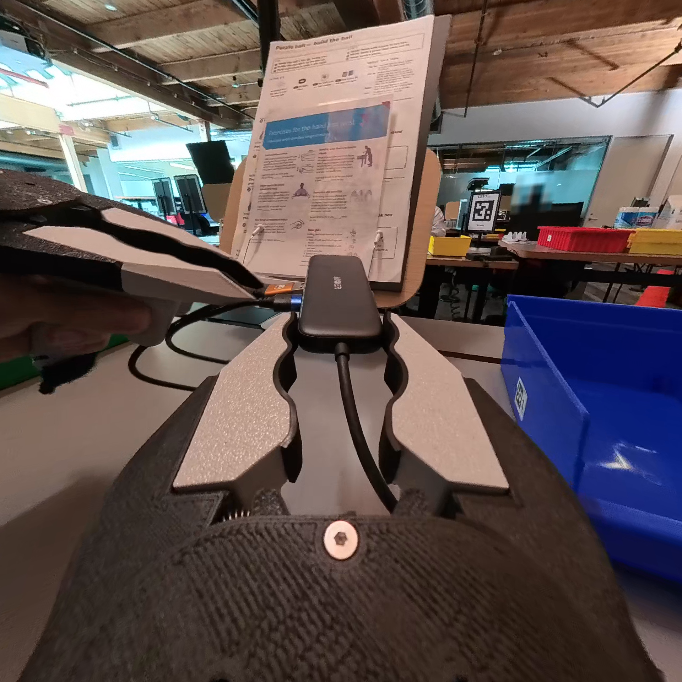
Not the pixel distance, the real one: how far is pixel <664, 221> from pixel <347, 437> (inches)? 95.9 in
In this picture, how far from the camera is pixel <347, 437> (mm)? 278 mm
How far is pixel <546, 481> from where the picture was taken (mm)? 63 mm
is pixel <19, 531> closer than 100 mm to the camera no
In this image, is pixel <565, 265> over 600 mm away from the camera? yes
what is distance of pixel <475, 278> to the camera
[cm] 156.1 cm
